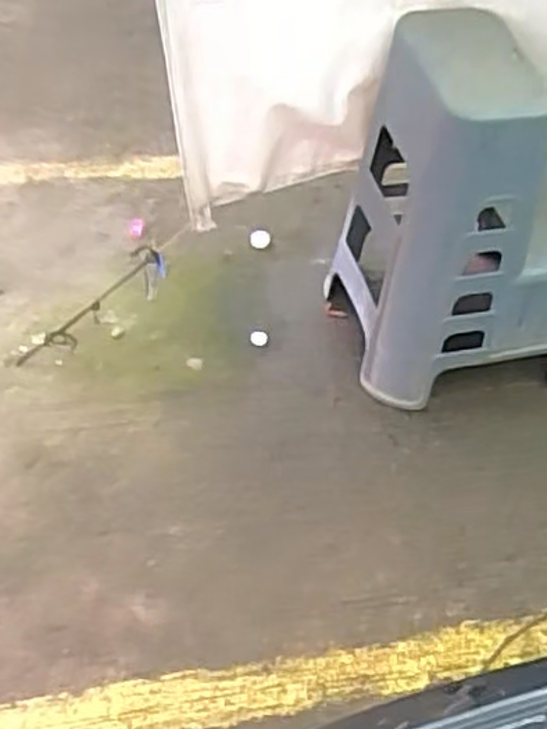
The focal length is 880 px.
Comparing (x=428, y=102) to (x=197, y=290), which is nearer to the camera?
(x=428, y=102)

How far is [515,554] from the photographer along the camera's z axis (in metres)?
1.712

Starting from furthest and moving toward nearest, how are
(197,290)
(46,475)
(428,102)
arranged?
1. (197,290)
2. (46,475)
3. (428,102)

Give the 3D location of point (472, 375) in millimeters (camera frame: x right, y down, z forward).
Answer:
(462, 28, 2027)

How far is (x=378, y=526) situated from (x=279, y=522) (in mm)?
200

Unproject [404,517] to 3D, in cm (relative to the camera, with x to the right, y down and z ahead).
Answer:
(27.0, 31.4, 177.3)

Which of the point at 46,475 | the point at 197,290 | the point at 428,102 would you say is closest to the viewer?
the point at 428,102

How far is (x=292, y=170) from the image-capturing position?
1.951 meters

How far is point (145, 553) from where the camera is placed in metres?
1.674

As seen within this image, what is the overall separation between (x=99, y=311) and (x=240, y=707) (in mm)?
1008

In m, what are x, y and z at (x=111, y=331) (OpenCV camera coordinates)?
(-0.374, -0.072, 2.102)

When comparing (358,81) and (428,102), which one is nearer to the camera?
(428,102)

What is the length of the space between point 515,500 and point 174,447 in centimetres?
73.3

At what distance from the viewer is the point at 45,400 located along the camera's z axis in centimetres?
197.2

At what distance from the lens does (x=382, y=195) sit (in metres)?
2.113

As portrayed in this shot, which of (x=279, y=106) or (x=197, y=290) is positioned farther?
(x=197, y=290)

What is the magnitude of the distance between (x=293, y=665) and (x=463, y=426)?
0.693 m

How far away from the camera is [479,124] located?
5.122ft

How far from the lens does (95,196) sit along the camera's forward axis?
251.9cm

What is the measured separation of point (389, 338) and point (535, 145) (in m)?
0.527

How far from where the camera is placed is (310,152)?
193.1 centimetres

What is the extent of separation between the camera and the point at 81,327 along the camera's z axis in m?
2.094

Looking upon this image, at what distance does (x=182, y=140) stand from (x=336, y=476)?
76.9cm
